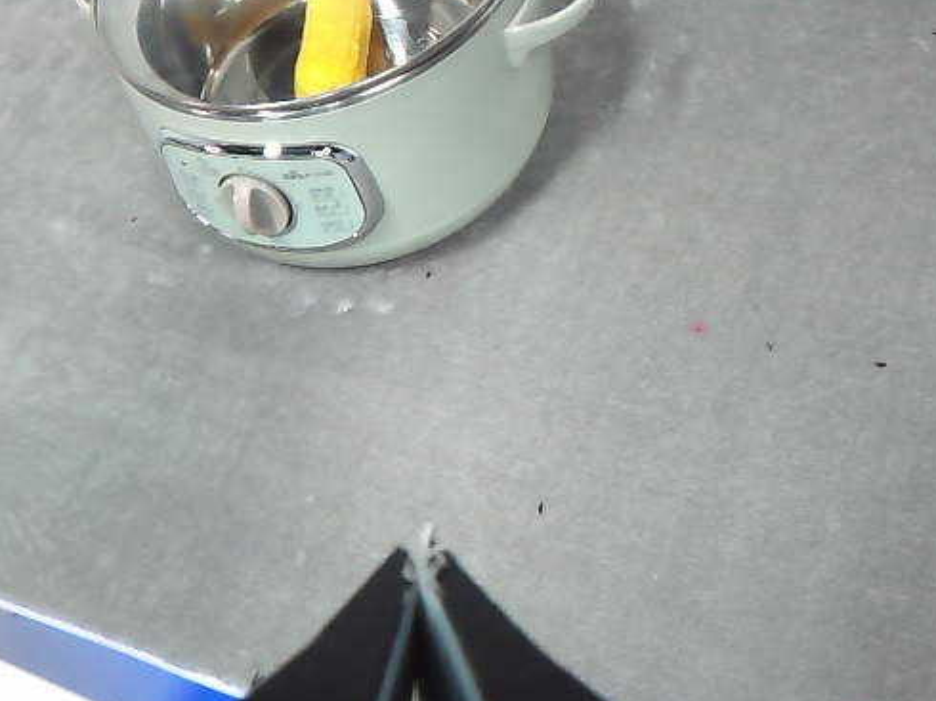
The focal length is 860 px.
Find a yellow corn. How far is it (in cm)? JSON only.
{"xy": [333, 54], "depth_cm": 51.2}
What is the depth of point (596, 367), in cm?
46.5
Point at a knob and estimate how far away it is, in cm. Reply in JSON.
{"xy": [253, 201], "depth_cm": 44.8}
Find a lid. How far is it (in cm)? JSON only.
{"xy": [197, 21], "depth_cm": 53.4}
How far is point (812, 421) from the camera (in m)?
0.428
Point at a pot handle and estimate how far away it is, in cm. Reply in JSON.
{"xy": [530, 35], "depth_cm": 42.8}
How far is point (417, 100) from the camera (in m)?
0.416
